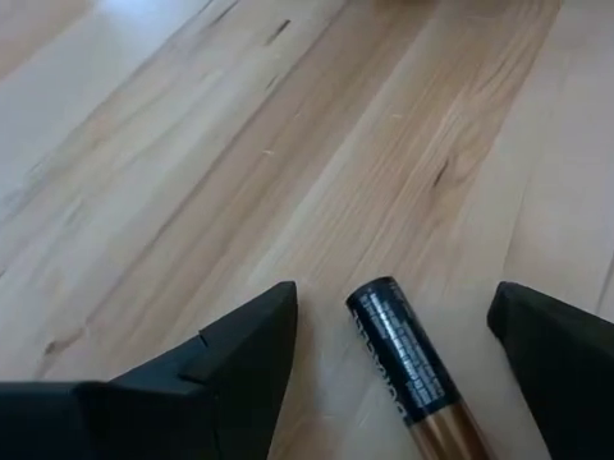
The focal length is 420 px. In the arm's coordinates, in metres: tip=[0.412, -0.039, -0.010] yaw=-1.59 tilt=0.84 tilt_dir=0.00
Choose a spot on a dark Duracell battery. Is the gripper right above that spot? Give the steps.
Dark Duracell battery: at (424, 391)
Where the gripper would land: (396, 305)
Offset right in the picture ≈ 0.003 m
Offset up in the picture ≈ -0.024 m
Picture right, in the arm's axes = (cos(yaw), sin(yaw)) = (cos(-1.59), sin(-1.59)) = (-0.019, -1.000)
Picture up, in the arm's axes = (-sin(yaw), cos(yaw)) = (1.000, -0.019)
Move = offset right * picture right + offset up * picture up = 0.003 * (-0.019, -1.000) + (-0.024) * (1.000, -0.019) = (-0.024, -0.003) m
Goal = tip + move = (0.412, -0.039) + (-0.024, -0.003) = (0.388, -0.042) m
Length of the move = sqrt((-0.024)^2 + (-0.003)^2) = 0.024 m
Lined up (within 0.02 m)? 0.024 >= 0.02, so no
